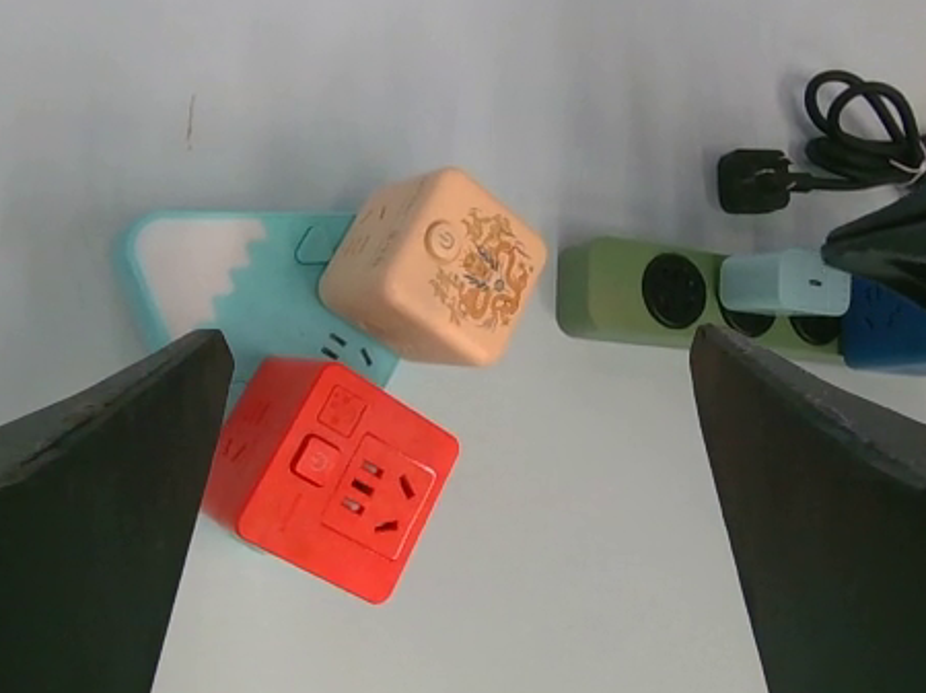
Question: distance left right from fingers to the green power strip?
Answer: right: 8.5 cm

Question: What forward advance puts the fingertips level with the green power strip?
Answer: 14.8 cm

